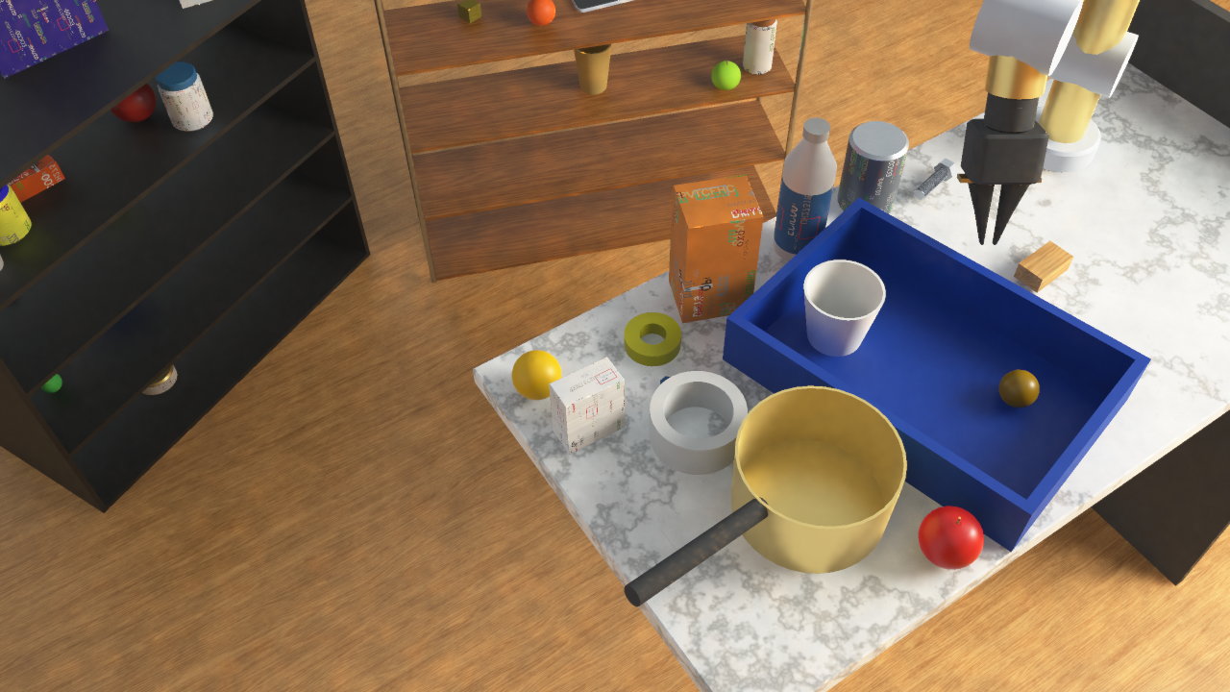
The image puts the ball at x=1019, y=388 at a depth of 1.23 m.
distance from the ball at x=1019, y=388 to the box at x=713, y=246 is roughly 0.37 m
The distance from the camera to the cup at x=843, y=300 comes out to 1.33 m.
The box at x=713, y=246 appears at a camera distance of 1.25 m.
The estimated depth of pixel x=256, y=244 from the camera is 2.38 m.
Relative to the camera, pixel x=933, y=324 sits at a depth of 1.34 m.
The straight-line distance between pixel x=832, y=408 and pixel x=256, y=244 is 1.58 m.
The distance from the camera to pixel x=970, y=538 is 1.10 m.
